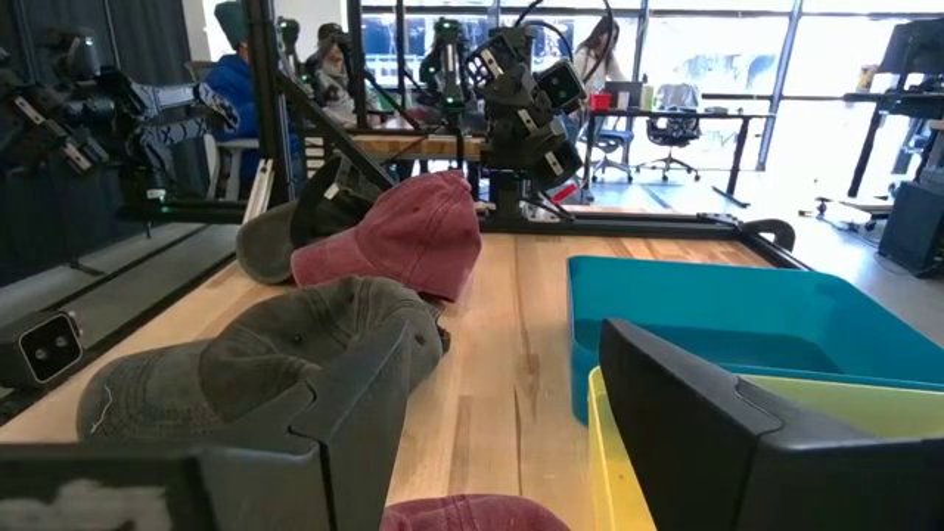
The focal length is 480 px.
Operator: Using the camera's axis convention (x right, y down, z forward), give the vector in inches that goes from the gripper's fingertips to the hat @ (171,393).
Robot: (-8.0, 2.5, 7.8)
